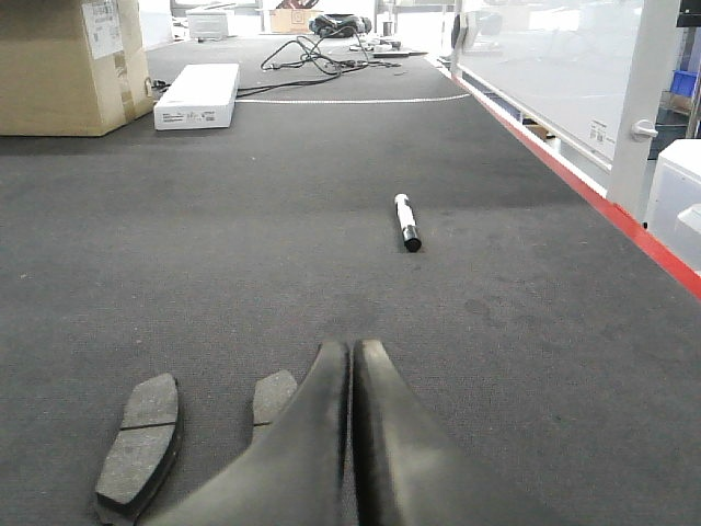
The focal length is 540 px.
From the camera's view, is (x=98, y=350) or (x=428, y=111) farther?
(x=428, y=111)

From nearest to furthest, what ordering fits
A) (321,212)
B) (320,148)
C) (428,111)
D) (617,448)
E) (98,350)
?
1. (617,448)
2. (98,350)
3. (321,212)
4. (320,148)
5. (428,111)

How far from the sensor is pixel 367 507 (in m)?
0.091

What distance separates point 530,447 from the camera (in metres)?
0.329

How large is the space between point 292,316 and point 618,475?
10.14 inches

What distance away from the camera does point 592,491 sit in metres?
0.301

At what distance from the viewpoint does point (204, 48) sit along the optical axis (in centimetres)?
259.8

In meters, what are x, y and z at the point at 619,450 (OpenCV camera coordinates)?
(0.160, 0.121, 0.326)

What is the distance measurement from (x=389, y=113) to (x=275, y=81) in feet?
1.807

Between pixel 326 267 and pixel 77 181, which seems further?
pixel 77 181

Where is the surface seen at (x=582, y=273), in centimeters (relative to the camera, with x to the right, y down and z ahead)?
(22.0, 2.5, 51.8)

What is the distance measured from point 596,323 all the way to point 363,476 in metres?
0.399

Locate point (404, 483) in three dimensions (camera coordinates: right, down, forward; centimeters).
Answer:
(0.7, 3.0, 6.8)

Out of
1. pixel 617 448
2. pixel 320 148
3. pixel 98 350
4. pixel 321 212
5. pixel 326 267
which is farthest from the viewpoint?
pixel 320 148

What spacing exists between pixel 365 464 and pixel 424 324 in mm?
355

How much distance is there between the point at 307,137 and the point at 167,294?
22.85 inches

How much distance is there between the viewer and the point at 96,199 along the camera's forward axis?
714 millimetres

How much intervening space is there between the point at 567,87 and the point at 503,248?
43.5 centimetres

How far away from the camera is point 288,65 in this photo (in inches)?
73.97

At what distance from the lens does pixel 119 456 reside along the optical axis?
309mm

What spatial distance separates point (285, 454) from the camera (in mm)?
75

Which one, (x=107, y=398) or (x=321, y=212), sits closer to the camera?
(x=107, y=398)

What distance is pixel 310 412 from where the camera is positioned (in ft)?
0.285
